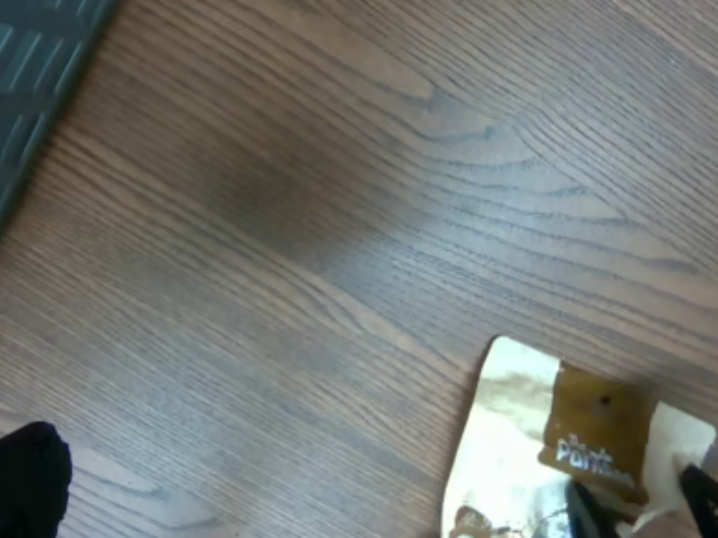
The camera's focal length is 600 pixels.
- What's the camera's distance to the pouch at pixel (581,450)?
- 13.6 inches.
- Could you estimate how far the spot at pixel (526,440) is from the camera?
- 13.5 inches.
- What depth would a depth sensor at the camera report for the spot at pixel (211,402)?
- 14.2 inches.
